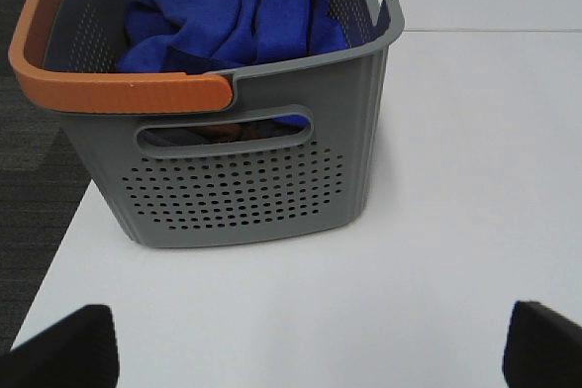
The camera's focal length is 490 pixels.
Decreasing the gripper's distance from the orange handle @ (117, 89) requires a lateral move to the left.
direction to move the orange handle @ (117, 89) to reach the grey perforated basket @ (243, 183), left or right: right
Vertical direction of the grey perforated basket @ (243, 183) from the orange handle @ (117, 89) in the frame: down
